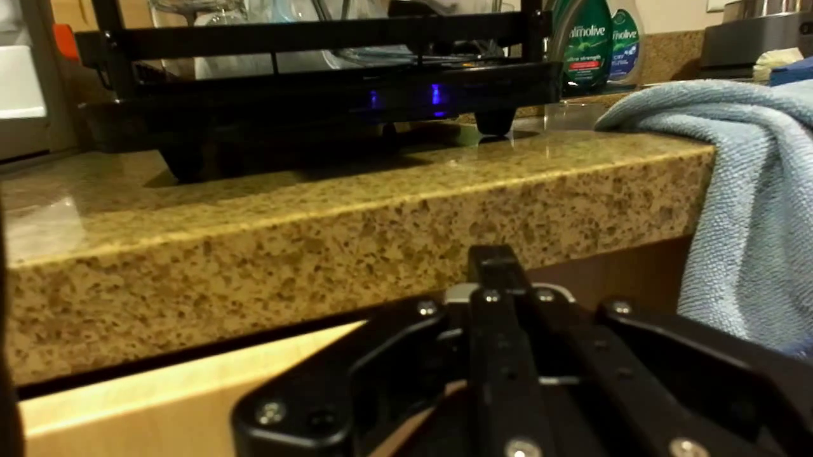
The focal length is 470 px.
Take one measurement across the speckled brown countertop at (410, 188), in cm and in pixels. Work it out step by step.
True span ≈ 28.3 cm
Edge pixels: (9, 280), (647, 135)
Span in the image = √((647 - 9)² + (280 - 135)²) = 654 px
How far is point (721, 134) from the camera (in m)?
0.212
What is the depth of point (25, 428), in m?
0.129
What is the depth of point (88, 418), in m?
0.131
